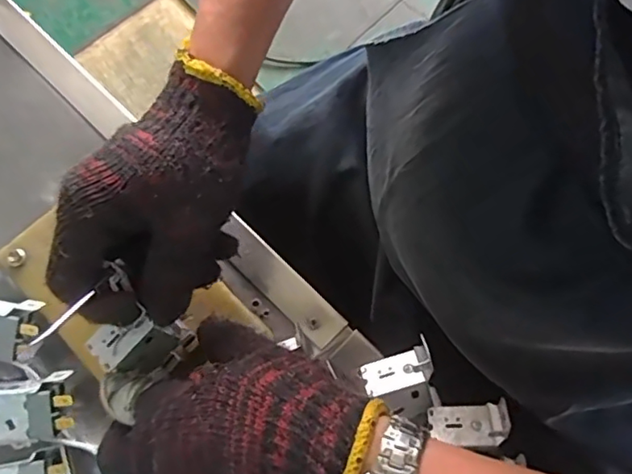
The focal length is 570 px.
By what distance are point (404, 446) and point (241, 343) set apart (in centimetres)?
10.5

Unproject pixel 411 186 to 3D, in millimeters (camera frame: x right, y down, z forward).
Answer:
(58, -30, 345)

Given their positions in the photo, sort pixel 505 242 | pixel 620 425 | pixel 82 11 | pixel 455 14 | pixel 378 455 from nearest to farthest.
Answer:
pixel 378 455 < pixel 505 242 < pixel 455 14 < pixel 620 425 < pixel 82 11

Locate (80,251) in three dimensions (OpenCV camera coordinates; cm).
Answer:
(-11.1, 0.7, 26.8)

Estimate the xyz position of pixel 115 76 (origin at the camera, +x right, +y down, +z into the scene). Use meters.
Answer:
(-0.456, -0.366, 1.299)

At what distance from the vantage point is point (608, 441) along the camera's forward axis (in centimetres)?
37.5

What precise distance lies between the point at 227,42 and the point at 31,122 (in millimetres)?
217

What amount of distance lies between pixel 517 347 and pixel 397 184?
0.397 ft

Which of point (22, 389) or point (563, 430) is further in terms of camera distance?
point (563, 430)

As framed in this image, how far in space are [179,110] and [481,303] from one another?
0.193 m

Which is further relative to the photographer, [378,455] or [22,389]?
[22,389]

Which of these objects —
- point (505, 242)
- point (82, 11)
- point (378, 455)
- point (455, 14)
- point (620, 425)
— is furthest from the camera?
point (82, 11)

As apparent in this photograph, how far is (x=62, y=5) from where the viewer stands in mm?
1325

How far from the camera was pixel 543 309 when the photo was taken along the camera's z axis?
0.296 metres

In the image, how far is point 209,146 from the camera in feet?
0.929

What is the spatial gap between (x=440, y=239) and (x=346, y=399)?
114 mm

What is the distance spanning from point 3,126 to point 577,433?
18.09 inches

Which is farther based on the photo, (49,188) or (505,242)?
(49,188)

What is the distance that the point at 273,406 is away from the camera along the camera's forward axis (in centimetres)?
26.3

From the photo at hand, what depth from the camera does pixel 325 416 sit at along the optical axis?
0.258 meters

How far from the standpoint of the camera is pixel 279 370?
27.9 centimetres

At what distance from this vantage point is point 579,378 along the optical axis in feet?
1.075

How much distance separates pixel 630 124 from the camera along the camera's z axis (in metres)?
0.210
